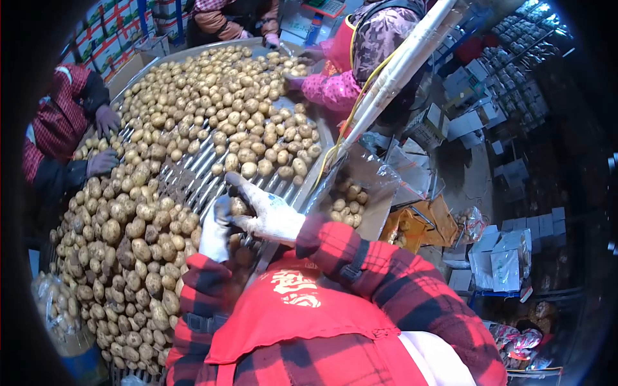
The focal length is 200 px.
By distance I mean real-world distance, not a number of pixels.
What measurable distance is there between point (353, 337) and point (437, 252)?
7.301 feet

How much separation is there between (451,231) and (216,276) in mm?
1671

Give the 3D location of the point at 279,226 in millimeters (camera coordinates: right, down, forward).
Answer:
(-65, 34, 313)

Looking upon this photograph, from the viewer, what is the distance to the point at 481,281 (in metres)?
1.540

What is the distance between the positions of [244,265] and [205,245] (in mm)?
212

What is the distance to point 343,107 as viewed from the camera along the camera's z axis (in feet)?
1.739

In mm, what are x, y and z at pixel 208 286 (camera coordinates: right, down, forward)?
(-192, 140, 279)

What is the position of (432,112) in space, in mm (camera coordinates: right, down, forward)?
(1265, -1028, 1781)

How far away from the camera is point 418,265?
28.7 centimetres

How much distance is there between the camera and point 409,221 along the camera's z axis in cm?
99.8

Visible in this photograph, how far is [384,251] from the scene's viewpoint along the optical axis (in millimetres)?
311

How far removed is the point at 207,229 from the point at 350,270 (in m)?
0.262

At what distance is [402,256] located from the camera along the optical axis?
30.3 centimetres

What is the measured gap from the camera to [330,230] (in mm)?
314

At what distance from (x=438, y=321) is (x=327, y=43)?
976 mm

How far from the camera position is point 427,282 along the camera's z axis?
22.5cm

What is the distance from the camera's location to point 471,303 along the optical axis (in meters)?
1.625
